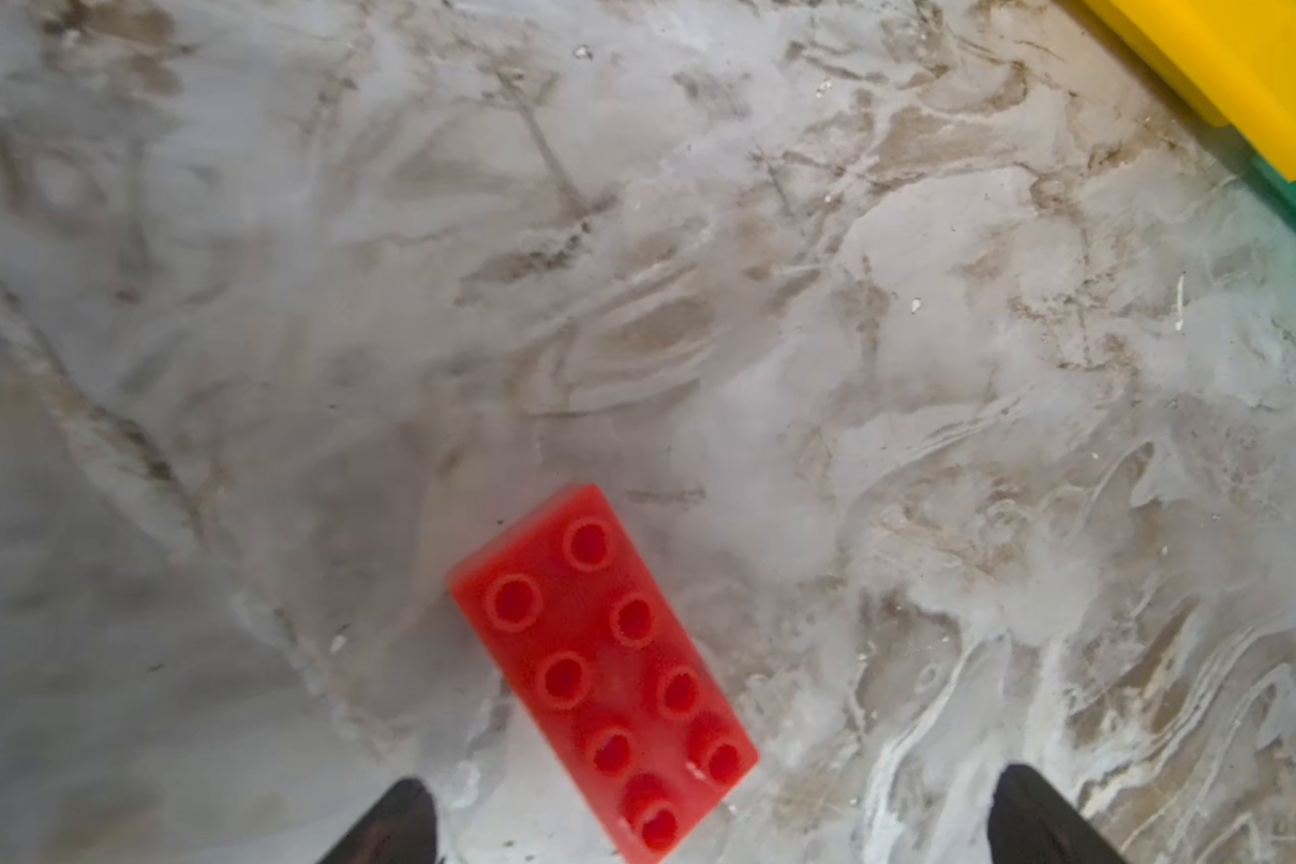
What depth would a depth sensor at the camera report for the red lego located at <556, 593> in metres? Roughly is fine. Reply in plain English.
0.13 m or so.
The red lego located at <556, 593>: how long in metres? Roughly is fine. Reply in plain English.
Somewhere around 0.06 m.
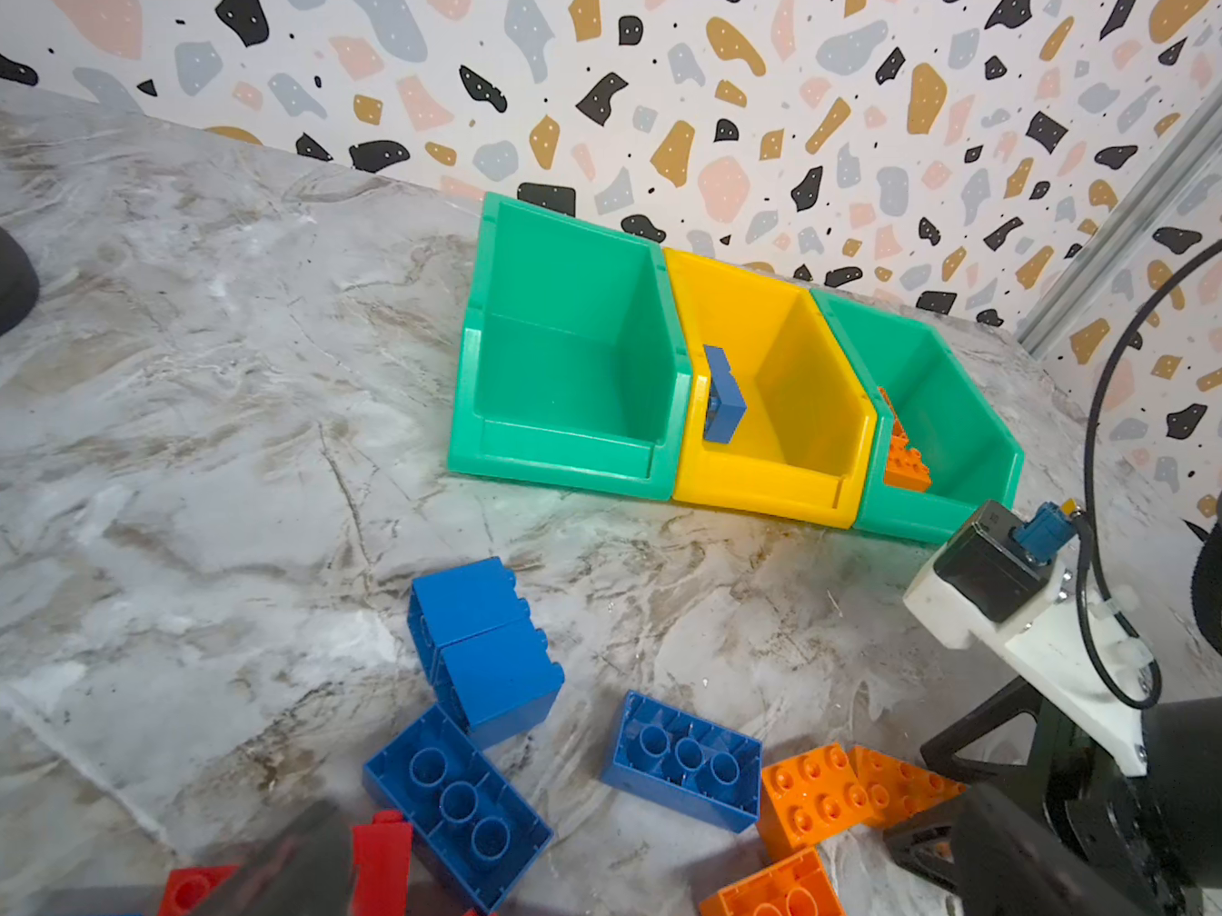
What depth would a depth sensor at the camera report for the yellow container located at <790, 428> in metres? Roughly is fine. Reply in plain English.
0.44 m or so.
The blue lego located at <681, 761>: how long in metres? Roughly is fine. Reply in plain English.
Somewhere around 0.06 m.
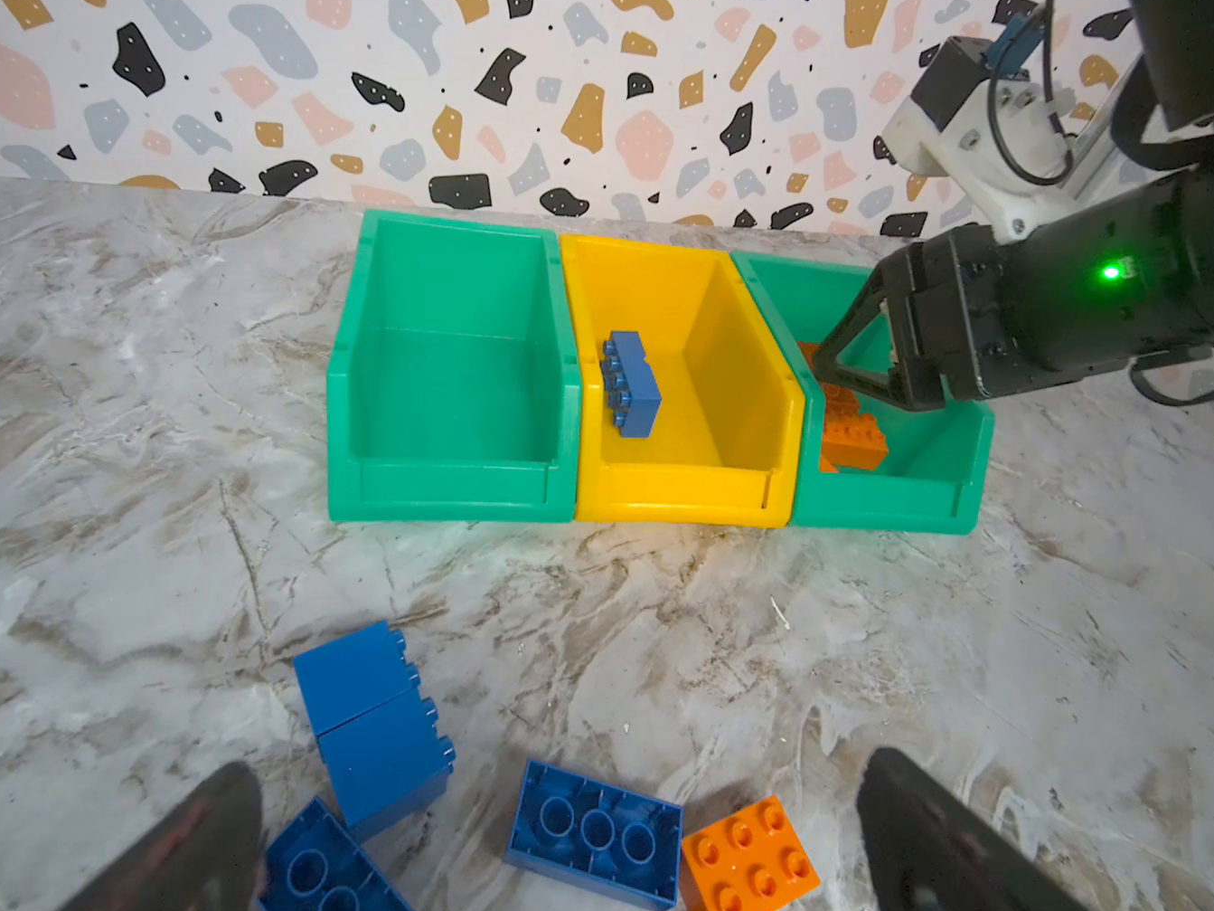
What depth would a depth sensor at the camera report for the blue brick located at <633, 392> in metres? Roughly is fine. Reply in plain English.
0.37 m or so.
